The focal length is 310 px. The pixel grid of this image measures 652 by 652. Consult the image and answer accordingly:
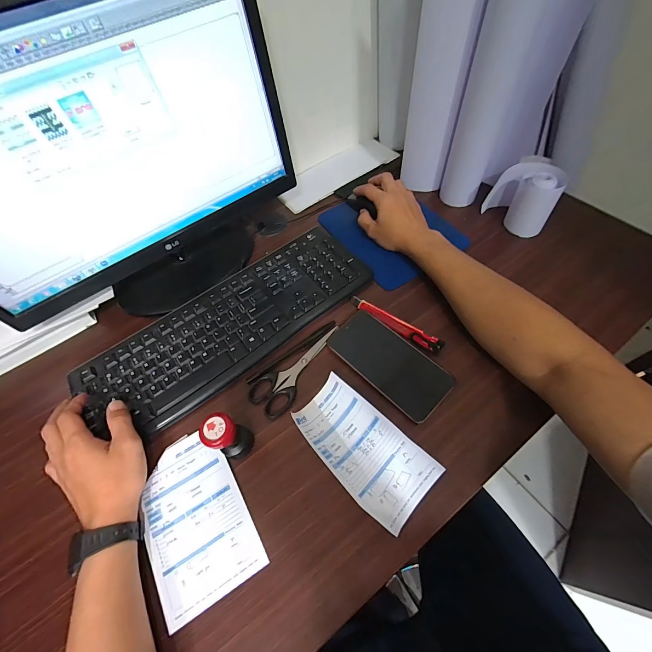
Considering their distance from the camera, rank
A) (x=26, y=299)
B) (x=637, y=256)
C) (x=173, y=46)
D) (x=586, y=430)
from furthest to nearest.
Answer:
(x=637, y=256)
(x=26, y=299)
(x=173, y=46)
(x=586, y=430)

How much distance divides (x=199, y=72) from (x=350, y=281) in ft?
1.012

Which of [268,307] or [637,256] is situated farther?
[637,256]

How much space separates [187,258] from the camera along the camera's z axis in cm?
54.1

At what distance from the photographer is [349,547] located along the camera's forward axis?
319 millimetres

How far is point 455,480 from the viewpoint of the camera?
13.55 inches

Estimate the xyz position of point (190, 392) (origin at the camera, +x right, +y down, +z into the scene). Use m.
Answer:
(-0.178, 0.088, 0.408)

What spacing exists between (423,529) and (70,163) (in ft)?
1.763

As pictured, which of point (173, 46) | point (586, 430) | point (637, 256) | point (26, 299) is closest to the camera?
point (586, 430)

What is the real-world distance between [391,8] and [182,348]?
0.612 metres

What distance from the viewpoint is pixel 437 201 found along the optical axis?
582mm

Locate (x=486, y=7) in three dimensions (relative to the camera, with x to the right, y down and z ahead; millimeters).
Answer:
(190, -377, 367)

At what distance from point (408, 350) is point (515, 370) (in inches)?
4.96

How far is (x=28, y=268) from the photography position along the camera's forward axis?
36.9 cm

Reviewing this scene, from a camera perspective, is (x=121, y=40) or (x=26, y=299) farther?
(x=26, y=299)

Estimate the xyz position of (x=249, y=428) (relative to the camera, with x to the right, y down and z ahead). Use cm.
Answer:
(-9.5, 12.8, 38.7)

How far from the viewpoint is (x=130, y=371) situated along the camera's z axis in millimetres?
422

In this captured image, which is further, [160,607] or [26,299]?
[26,299]

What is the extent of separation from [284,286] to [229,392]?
0.574 feet

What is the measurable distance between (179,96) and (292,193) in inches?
11.06

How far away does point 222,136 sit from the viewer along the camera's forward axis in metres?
0.403

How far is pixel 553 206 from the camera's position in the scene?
1.537 ft

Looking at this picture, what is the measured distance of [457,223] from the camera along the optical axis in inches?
21.94
